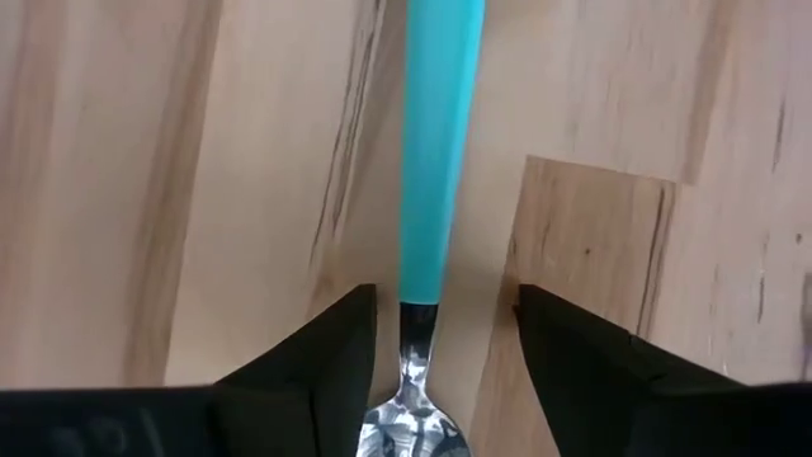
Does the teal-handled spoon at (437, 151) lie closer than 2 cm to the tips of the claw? no
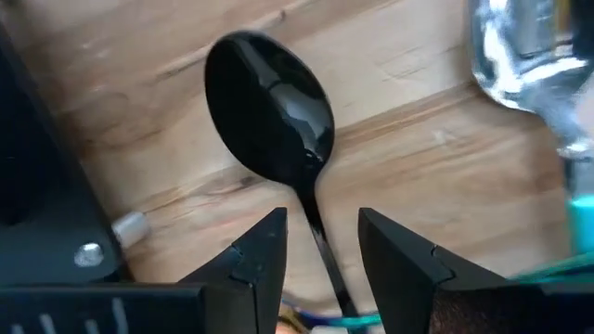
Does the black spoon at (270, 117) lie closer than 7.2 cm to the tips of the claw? yes
